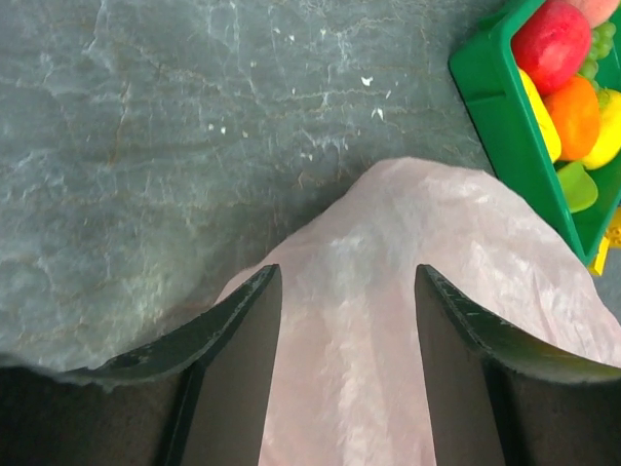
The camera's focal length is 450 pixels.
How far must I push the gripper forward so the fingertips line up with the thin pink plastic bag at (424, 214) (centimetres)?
~7.7 cm
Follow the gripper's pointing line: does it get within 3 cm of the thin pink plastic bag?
no
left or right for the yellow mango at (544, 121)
right
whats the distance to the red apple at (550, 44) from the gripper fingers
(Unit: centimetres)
~31.7 cm
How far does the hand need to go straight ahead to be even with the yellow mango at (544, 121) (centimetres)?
~22.9 cm
